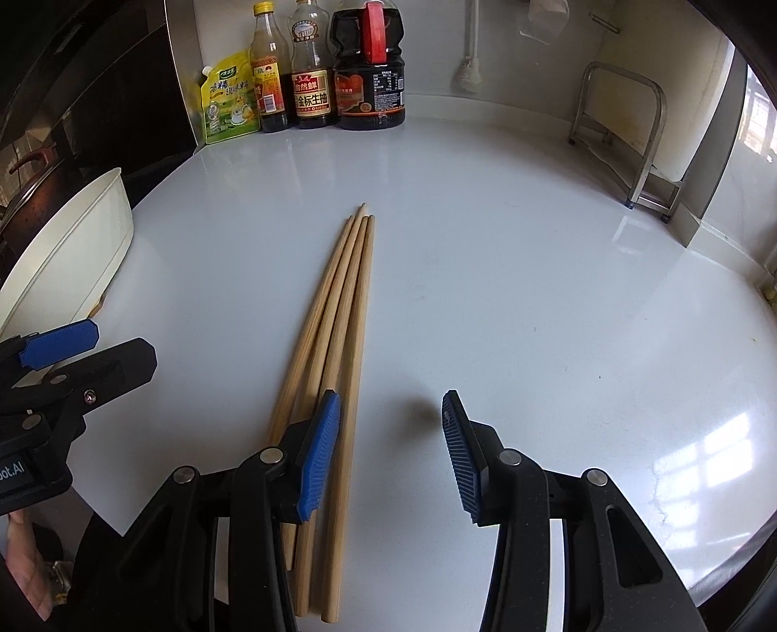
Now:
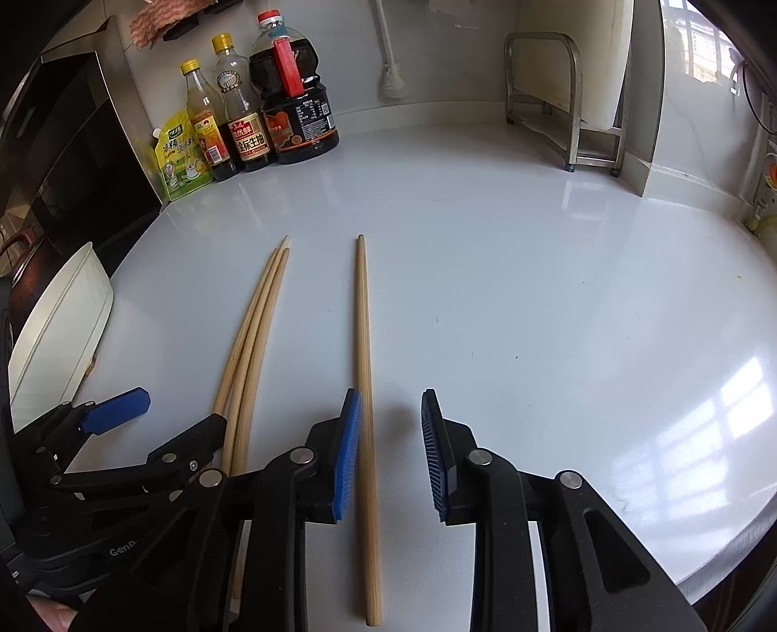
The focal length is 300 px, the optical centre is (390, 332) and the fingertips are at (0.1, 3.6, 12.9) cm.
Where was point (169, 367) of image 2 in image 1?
[179, 324]
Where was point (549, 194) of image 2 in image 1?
[602, 224]
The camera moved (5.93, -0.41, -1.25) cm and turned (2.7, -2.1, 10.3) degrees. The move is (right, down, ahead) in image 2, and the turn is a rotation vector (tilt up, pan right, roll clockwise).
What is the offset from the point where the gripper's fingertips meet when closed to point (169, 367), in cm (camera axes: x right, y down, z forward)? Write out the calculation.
Match in image 1: (179, 324)
Lens distortion: too large to triangulate
Estimated depth ≈ 17.7 cm
Right of the camera ≈ -16.4 cm
Down from the camera ≈ 2.6 cm
Offset = (right, down, depth) - fingertips = (-16.4, 2.6, 17.7) - (0.1, 3.6, 12.9) = (-16.5, -1.0, 4.8) cm
Between the fingers? no
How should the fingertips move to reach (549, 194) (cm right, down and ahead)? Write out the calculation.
Match in image 1: (602, 224)
Lens distortion: too large to triangulate
Estimated depth ≈ 22.9 cm
Right of the camera ≈ 14.9 cm
Down from the camera ≈ -12.8 cm
Offset = (right, down, depth) - fingertips = (14.9, -12.8, 22.9) - (0.1, 3.6, 12.9) = (14.8, -16.4, 10.0) cm
Between the fingers? no
